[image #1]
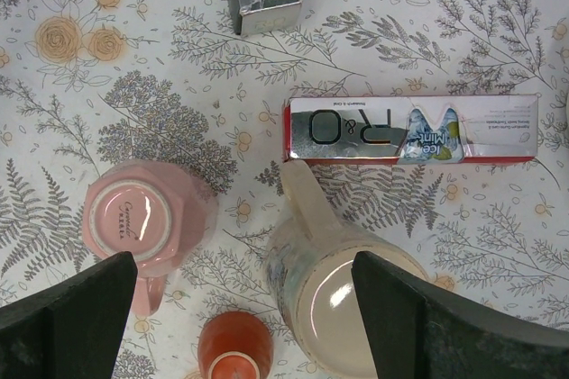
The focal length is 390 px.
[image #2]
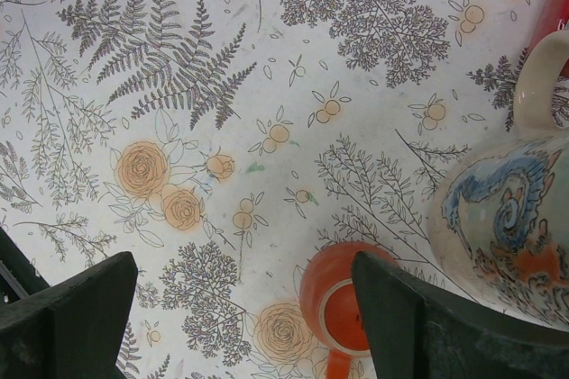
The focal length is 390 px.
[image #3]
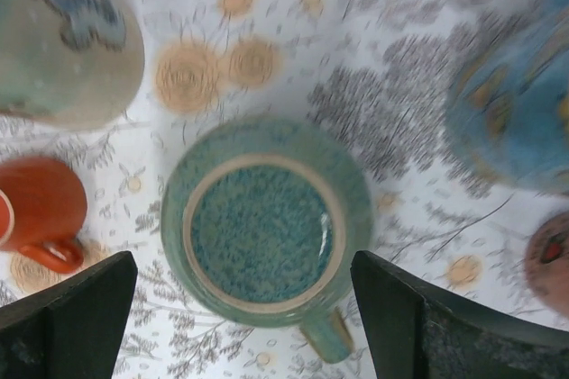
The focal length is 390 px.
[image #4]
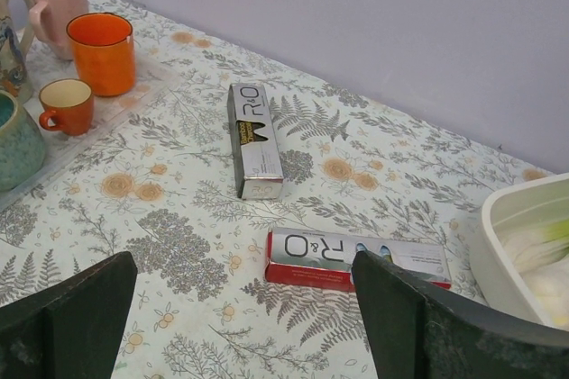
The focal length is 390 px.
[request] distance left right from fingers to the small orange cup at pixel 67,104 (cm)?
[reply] 22.1 cm left
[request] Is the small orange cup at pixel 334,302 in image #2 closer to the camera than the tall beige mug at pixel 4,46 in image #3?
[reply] No
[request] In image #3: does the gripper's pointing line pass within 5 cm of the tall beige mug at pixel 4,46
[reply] No
